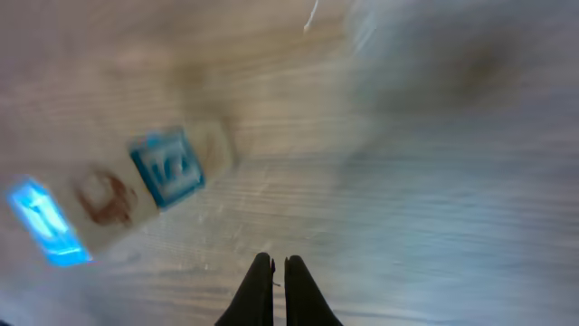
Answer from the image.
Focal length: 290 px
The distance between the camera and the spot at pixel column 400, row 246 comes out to fifteen centimetres.
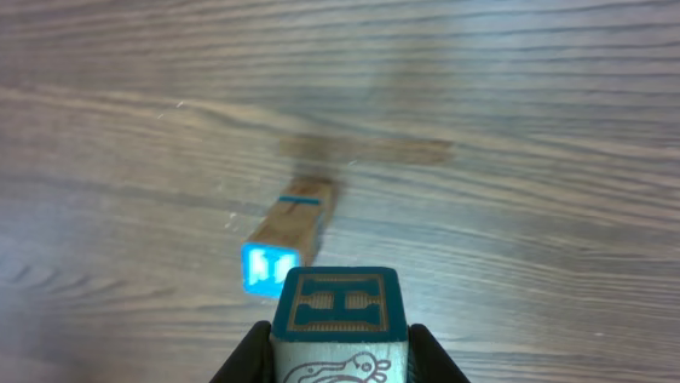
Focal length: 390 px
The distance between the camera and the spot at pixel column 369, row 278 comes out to ten centimetres.
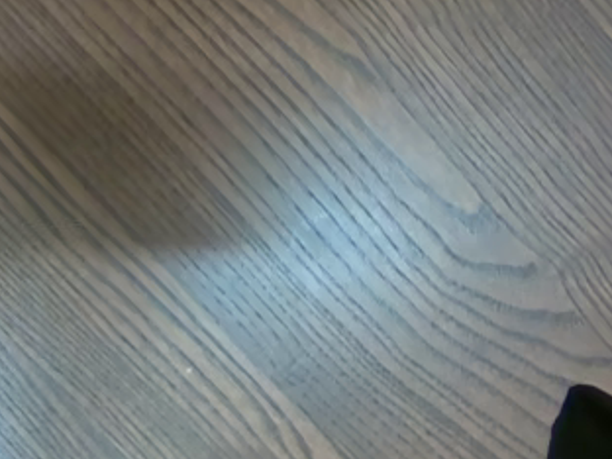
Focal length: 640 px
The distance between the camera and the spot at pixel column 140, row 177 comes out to twenty-six centimetres.
